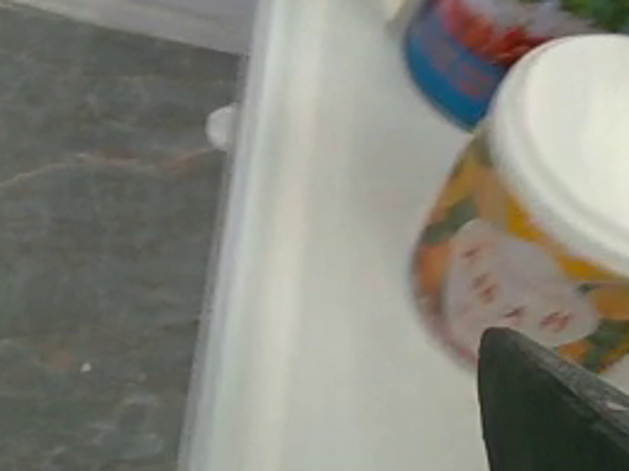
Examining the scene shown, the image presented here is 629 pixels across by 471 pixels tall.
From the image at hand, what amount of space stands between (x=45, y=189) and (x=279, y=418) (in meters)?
0.423

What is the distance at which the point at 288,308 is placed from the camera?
9.94 inches

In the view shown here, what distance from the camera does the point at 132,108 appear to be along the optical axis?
0.663m

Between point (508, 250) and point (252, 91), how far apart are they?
103 millimetres

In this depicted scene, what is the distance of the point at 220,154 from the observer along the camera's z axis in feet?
2.155

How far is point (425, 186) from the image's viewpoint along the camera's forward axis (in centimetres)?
28.6

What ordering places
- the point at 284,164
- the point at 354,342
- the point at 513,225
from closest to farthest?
the point at 513,225
the point at 354,342
the point at 284,164

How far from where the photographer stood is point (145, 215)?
2.031 feet

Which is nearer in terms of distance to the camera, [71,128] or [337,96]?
[337,96]

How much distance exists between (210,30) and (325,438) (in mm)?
508

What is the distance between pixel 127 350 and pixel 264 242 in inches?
13.03

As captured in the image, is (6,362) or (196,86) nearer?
(6,362)

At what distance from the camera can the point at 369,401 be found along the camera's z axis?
0.244m

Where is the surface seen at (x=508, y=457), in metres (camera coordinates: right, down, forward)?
(0.026, 0.031, 0.134)

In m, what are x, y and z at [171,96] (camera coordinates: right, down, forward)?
(-0.103, -0.099, 0.675)

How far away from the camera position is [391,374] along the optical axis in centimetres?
25.0

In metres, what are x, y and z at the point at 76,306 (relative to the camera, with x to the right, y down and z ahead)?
(-0.147, 0.044, 0.578)

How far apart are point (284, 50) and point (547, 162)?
0.117 m

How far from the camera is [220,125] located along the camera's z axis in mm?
662

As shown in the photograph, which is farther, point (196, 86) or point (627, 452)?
point (196, 86)

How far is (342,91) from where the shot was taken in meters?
0.296

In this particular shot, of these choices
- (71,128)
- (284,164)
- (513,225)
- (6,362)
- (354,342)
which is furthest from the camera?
(71,128)

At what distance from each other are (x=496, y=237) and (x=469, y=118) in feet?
0.272
